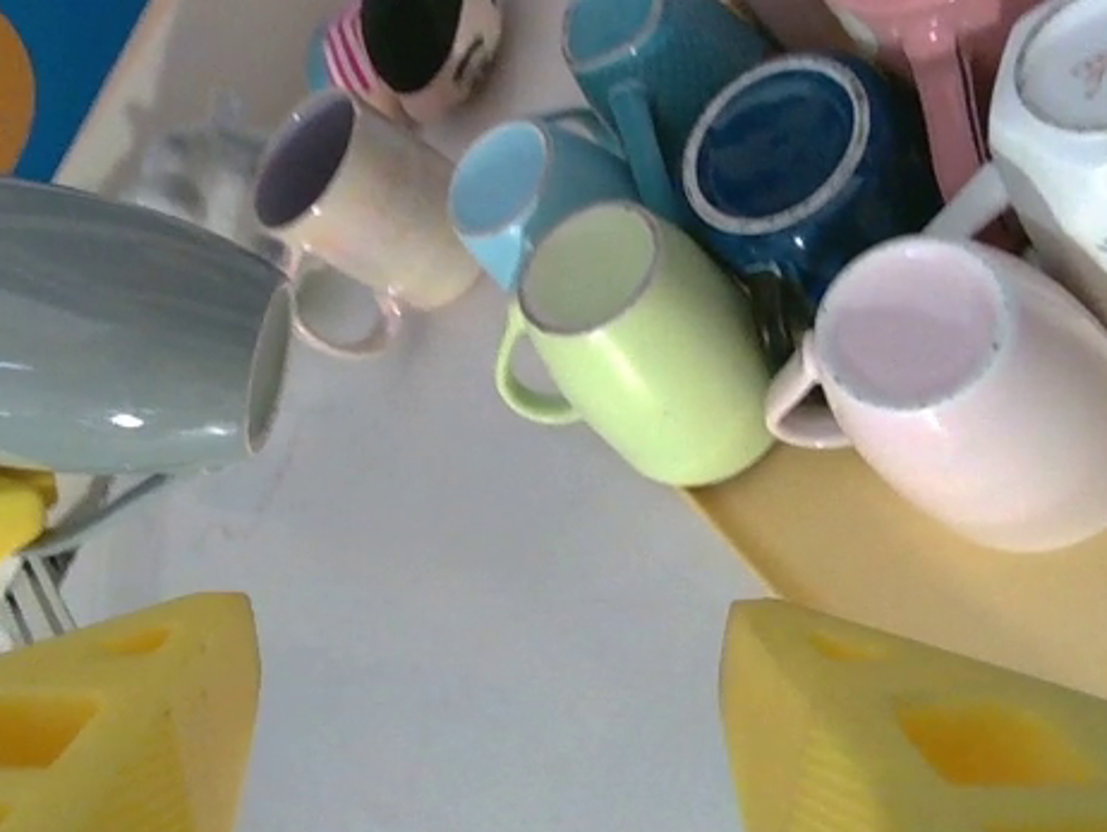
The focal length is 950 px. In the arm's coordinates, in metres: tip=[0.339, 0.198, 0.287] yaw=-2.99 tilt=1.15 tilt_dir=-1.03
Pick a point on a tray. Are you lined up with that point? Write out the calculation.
Tray: at (1057, 615)
Going straight down, the gripper lands at: (1091, 790)
Offset right in the image ~ 0.005 m, after correcting for the viewing angle (in raw pixels, the point is left of the landing spot)
Offset up in the image ~ 0.049 m
Image right, in the arm's axes = (cos(yaw), sin(yaw)) = (cos(-2.99), sin(-2.99)) = (-0.989, -0.151)
Image up, in the arm's axes = (-sin(yaw), cos(yaw)) = (0.151, -0.989)
Move = offset right * image right + offset up * image up = 0.005 * (-0.989, -0.151) + 0.049 * (0.151, -0.989) = (0.002, -0.049) m
Target = tip + move = (0.339, 0.198) + (0.002, -0.049) = (0.341, 0.149) m
Length of the move = sqrt(0.002**2 + (-0.049)**2) = 0.049 m
Lined up (within 0.02 m)? 0.049 >= 0.02, so no
